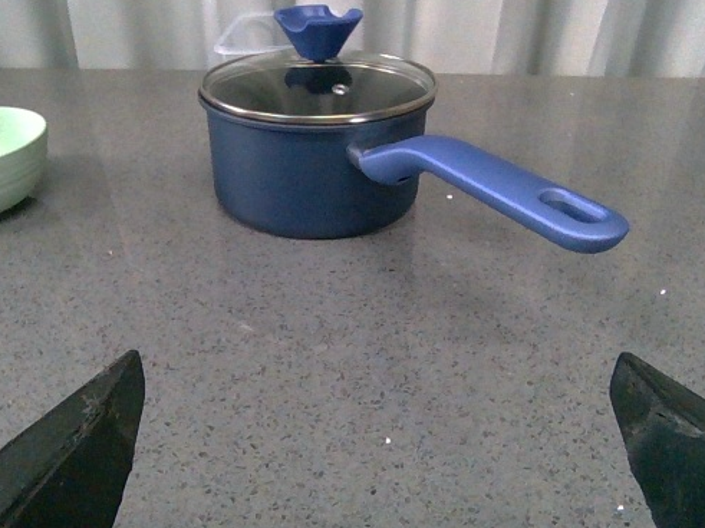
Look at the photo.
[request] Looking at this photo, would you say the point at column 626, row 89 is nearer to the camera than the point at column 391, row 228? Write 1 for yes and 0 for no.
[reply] 0
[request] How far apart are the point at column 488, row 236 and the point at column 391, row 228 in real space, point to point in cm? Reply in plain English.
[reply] The estimated distance from the point at column 391, row 228 to the point at column 488, row 236 is 6.8 cm.
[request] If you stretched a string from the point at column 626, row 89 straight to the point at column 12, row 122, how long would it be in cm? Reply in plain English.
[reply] A string stretched from the point at column 626, row 89 to the point at column 12, row 122 would measure 68.7 cm.
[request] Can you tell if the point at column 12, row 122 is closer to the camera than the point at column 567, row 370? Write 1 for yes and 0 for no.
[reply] 0
